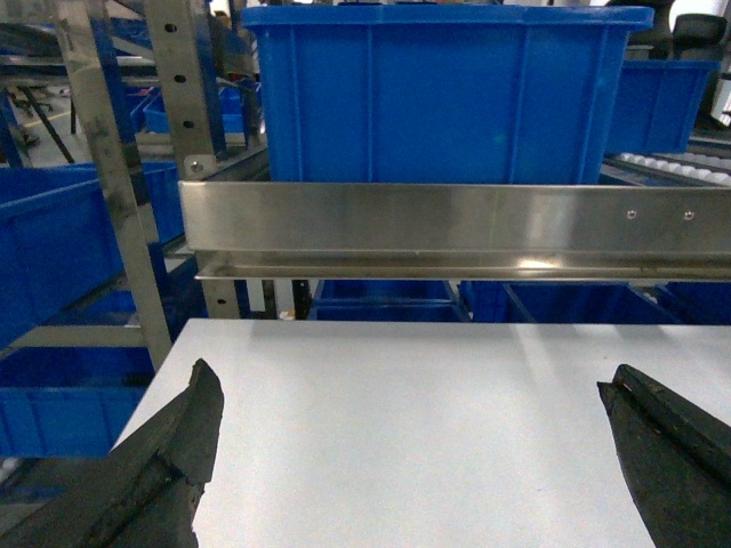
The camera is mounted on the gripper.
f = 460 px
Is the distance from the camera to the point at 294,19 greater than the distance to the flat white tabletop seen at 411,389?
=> No
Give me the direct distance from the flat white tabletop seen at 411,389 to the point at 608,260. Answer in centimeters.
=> 24.6
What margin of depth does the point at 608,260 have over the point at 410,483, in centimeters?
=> 11.4
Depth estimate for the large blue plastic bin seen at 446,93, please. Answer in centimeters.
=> 41.8
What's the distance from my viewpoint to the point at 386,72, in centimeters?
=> 41.1
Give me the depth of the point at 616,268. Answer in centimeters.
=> 48.6
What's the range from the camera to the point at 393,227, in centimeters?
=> 45.5
